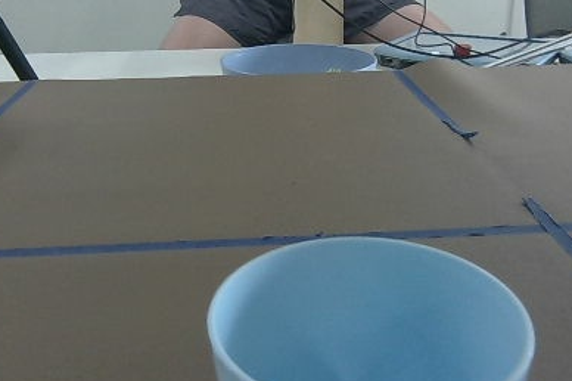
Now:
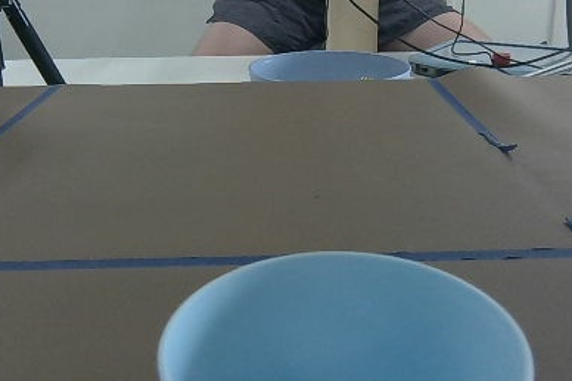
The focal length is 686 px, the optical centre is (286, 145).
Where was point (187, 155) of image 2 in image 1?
[168, 147]
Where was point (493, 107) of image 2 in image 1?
[455, 96]
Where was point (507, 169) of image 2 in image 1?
[469, 154]
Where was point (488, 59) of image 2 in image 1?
[450, 50]
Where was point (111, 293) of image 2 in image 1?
[108, 275]
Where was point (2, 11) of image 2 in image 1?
out of view
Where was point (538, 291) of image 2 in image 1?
[499, 263]
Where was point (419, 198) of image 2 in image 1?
[389, 183]
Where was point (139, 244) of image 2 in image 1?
[130, 230]
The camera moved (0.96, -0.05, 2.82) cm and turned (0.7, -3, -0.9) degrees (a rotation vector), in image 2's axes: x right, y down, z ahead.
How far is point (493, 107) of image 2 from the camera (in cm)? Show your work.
Same point in image 1: (455, 96)
Lens distortion: small
With the camera's turn undone = (455, 96) rotated by (-0.7, 3, 0.9) degrees = (494, 107)
Parallax in x = 494 - 493 = 1 px, too small to triangulate
Depth by eye ≈ 62.5 cm
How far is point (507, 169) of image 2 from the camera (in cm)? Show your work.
Same point in image 1: (469, 154)
Lens distortion: small
With the camera's turn undone = (469, 154) rotated by (-0.7, 3, 0.9) degrees = (508, 166)
Parallax in y = 166 - 169 = -3 px, too small to triangulate
Depth by eye ≈ 47.7 cm
